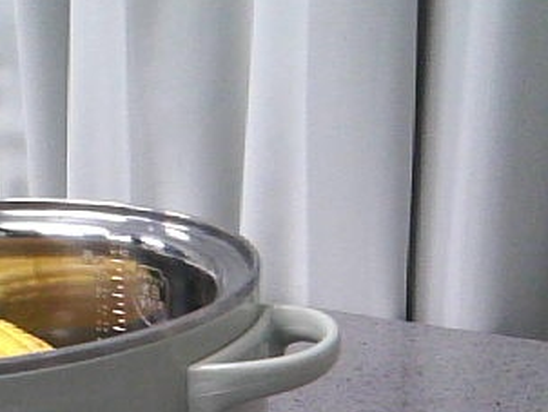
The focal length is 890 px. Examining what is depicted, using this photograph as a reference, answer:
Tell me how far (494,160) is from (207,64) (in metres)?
0.257

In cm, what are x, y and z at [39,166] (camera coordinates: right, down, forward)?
(-22.0, -3.7, 83.8)

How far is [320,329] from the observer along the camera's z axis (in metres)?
0.329

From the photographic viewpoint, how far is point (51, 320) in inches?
18.70

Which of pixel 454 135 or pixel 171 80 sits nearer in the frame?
pixel 454 135

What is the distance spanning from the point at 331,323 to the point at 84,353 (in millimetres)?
100

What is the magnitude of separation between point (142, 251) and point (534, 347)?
0.339 meters

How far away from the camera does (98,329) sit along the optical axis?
47.2cm

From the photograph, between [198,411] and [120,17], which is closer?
[198,411]

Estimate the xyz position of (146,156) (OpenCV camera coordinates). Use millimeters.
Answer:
(-112, -43, 785)

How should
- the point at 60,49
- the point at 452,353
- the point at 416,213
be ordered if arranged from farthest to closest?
the point at 60,49 → the point at 416,213 → the point at 452,353

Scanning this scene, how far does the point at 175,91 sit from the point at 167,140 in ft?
0.140

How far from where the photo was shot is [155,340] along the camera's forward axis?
0.272m

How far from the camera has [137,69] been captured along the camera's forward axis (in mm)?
765

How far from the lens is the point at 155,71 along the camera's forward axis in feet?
2.517

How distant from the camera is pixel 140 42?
760 millimetres

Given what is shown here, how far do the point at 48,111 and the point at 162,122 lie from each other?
0.124 m

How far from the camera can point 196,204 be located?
79.0cm

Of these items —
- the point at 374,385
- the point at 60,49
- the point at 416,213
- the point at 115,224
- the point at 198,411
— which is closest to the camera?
the point at 198,411

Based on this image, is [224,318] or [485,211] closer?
[224,318]

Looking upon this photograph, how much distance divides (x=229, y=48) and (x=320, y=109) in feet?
0.390

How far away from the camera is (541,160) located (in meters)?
0.690

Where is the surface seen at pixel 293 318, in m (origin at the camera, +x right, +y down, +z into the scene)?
(0.007, 0.043, 0.341)
